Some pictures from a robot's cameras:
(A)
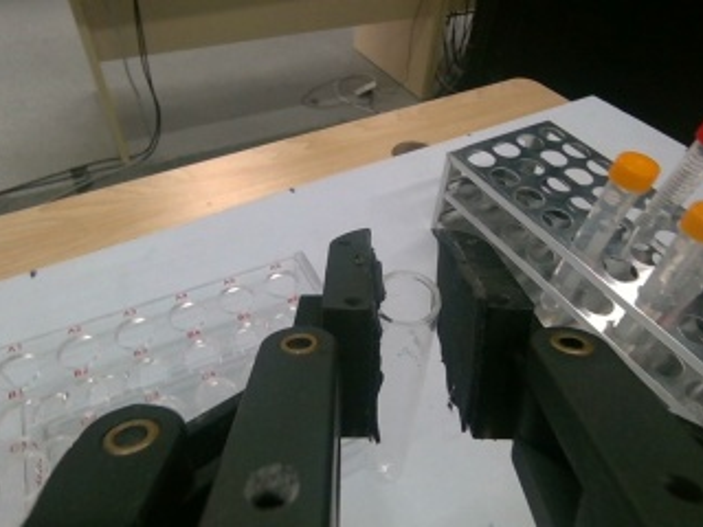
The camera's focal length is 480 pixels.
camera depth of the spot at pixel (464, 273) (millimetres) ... 90
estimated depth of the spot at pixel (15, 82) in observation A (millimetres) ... 1914
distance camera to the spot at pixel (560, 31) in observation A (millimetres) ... 1218
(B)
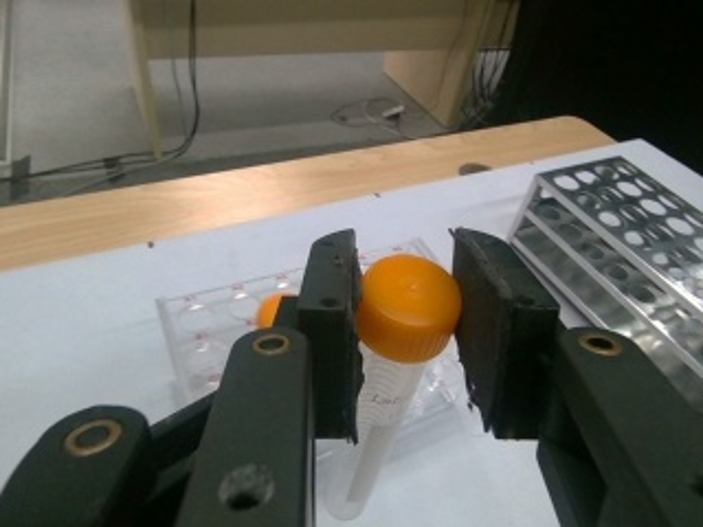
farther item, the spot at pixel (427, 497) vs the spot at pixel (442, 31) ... spot at pixel (442, 31)
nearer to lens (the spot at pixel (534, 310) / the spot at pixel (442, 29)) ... spot at pixel (534, 310)
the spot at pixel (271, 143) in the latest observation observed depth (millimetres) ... 1746
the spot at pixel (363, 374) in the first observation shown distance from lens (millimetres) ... 81
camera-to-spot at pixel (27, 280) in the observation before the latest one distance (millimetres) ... 325
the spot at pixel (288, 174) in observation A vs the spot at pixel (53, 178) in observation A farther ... spot at pixel (53, 178) in observation A
